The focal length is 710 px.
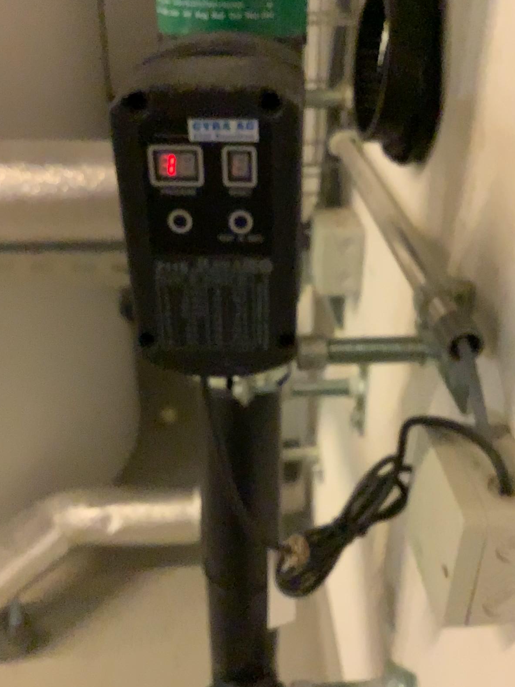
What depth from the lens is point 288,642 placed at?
120cm

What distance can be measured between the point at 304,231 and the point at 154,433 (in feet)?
4.90

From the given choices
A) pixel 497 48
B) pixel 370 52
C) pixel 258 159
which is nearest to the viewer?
pixel 258 159

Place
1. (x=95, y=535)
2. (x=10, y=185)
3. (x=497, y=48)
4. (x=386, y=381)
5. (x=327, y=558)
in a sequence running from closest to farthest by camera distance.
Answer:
(x=497, y=48) < (x=327, y=558) < (x=386, y=381) < (x=10, y=185) < (x=95, y=535)

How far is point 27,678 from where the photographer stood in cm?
114

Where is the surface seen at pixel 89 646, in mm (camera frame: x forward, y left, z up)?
(1196, 282, -507)

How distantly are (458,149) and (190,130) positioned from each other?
0.26 meters

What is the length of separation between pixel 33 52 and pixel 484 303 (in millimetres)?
912

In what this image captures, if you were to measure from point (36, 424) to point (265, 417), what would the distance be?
2.98 feet

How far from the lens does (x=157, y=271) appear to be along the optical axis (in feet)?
0.98

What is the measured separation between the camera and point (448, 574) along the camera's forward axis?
36cm

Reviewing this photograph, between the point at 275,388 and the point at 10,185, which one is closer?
the point at 275,388

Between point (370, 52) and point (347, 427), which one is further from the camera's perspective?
point (347, 427)

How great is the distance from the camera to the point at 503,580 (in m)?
0.36

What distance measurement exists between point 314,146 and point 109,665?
887mm

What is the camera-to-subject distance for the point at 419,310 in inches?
19.8

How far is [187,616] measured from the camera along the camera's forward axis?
4.10ft

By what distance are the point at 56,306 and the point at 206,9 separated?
37.6 inches

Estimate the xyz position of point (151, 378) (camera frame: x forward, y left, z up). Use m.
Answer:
(1.64, 0.24, -0.08)

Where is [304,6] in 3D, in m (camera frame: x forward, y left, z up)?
(0.39, -0.03, 0.18)

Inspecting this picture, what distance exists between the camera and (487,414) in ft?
1.40

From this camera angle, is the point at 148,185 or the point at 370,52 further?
the point at 370,52

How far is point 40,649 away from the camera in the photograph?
119 centimetres
